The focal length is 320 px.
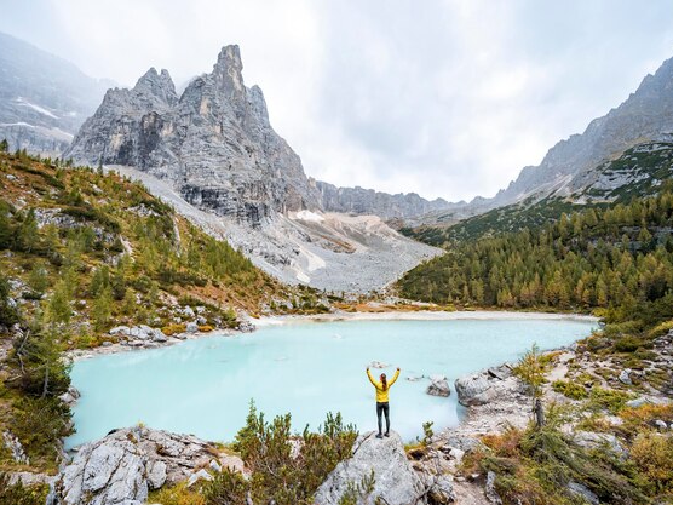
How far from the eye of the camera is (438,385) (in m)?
19.7

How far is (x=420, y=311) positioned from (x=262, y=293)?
3398cm

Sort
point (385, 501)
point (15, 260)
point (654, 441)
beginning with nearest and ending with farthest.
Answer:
point (385, 501) < point (654, 441) < point (15, 260)

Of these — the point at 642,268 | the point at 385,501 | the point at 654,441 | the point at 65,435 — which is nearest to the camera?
the point at 385,501

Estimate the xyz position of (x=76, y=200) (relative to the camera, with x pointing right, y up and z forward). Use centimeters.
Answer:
(-4073, 808, 5029)

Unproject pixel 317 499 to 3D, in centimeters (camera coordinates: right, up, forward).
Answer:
(-40, -513, 671)

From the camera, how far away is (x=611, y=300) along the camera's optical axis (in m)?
59.8

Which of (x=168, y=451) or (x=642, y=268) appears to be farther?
(x=642, y=268)

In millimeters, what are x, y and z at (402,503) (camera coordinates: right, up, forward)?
(1355, -5188, 6709)

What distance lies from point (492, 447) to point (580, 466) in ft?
9.48

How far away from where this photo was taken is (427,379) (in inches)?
878

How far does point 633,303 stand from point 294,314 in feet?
158

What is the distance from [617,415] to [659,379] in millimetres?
6431

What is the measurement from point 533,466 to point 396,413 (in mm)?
9742

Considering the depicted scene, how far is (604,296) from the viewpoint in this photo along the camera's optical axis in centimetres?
6035

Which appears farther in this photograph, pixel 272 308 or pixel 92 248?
pixel 272 308

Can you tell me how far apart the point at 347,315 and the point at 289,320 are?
13.5 metres

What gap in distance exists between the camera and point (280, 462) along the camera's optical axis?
24.5ft

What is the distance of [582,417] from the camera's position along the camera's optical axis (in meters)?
8.07

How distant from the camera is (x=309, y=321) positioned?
54.7 m

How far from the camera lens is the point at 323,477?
720 cm

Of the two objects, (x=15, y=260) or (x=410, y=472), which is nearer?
(x=410, y=472)

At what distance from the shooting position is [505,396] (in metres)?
17.4
